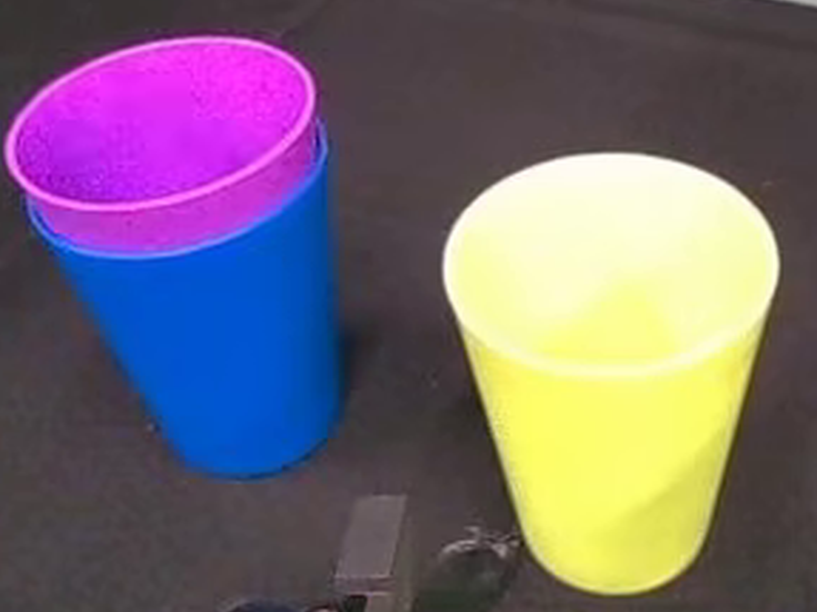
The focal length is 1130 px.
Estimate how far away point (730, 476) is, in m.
0.274
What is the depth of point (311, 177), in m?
0.237
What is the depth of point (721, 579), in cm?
25.1
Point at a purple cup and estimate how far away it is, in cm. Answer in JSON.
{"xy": [166, 143], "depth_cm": 27.0}
